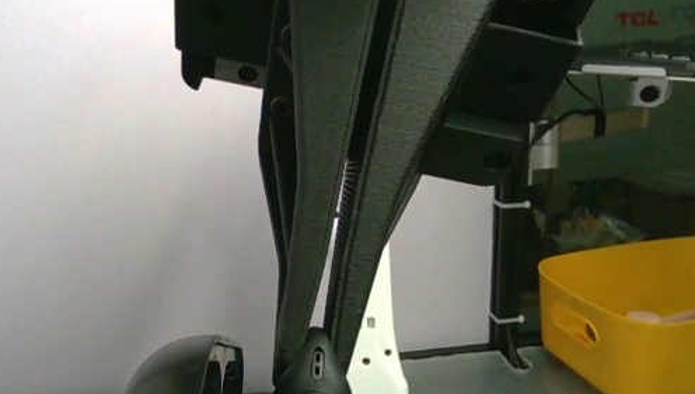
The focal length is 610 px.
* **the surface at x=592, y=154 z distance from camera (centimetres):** 292
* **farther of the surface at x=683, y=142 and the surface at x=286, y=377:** surface at x=683, y=142
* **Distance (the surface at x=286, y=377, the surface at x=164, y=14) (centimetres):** 65
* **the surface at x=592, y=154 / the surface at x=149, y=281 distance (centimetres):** 257
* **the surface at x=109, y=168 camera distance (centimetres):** 71
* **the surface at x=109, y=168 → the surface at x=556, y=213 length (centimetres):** 259
